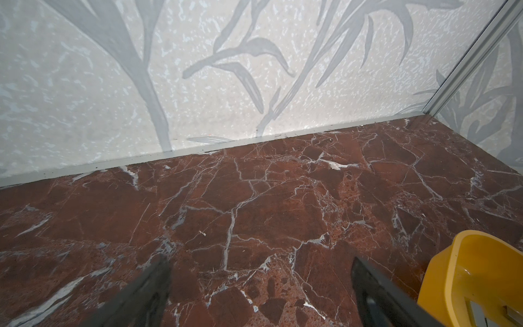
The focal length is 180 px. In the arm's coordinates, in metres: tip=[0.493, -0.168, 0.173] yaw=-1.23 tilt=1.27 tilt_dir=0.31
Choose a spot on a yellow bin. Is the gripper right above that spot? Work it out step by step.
Yellow bin: pixel (474, 271)
Where the gripper would land: (246, 322)
Gap right in the image ≈ 0.320 m
Gap up in the image ≈ 0.051 m
Image right, in the arm's axes = (cos(yaw), sin(yaw)) = (cos(-1.23), sin(-1.23)) = (0.334, -0.942)
Image up, in the arm's axes = (-sin(yaw), cos(yaw)) = (0.942, 0.334)
Move = gap right × image right + gap up × image up = 0.320 × (0.334, -0.942) + 0.051 × (0.942, 0.334) = (0.155, -0.284) m
Goal = tip + move = (0.493, -0.168) + (0.155, -0.284) = (0.648, -0.452) m
Length of the move = √(0.155² + (-0.284)²) = 0.324 m
Lined up (within 0.02 m)? 0.324 ≥ 0.02, so no
